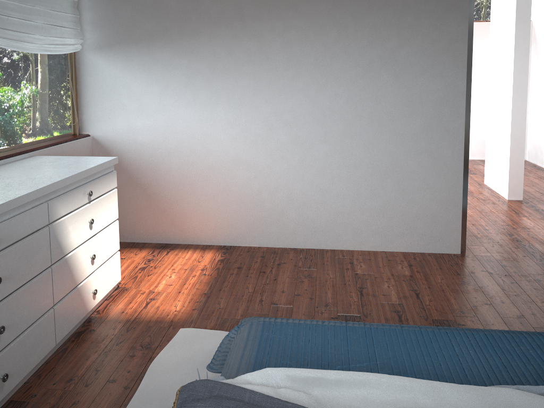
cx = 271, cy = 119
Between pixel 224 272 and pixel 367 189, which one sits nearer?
pixel 224 272

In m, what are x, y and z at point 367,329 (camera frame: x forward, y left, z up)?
(2.02, -0.41, -0.91)

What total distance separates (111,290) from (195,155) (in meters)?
1.21

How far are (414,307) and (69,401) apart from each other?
1912 mm

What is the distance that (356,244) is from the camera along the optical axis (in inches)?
146

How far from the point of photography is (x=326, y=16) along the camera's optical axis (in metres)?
3.56

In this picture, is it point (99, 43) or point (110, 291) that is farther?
point (99, 43)

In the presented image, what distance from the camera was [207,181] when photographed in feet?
12.5

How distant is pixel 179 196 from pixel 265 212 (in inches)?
28.6

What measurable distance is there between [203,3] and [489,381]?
3.03 m

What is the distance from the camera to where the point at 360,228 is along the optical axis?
369 centimetres

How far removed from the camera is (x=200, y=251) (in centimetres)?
371

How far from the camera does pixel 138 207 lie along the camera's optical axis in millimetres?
3893

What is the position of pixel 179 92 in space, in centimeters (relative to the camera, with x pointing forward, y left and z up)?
(375, 75, 22)

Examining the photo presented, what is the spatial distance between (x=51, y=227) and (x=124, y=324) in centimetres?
76

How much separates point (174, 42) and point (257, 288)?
197 cm

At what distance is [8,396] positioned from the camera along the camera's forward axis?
204cm

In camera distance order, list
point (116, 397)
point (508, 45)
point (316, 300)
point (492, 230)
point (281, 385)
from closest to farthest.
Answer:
point (281, 385) → point (116, 397) → point (316, 300) → point (492, 230) → point (508, 45)

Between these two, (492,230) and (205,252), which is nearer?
(205,252)

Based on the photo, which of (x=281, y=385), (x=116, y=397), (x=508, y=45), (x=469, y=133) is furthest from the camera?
(x=508, y=45)

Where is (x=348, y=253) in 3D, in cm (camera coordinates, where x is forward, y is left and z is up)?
(365, -61, -105)

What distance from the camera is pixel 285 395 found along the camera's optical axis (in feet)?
4.88

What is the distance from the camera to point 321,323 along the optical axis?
207 cm
